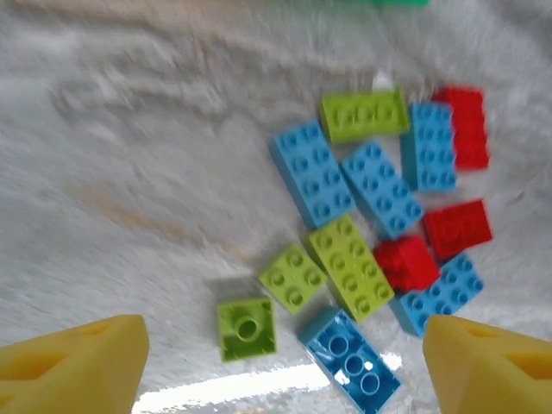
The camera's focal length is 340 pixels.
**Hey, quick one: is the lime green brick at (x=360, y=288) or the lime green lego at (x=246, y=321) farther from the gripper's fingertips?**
the lime green brick

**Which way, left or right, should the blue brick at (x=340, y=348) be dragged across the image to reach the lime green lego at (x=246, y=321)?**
left

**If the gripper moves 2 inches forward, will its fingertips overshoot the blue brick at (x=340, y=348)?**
no

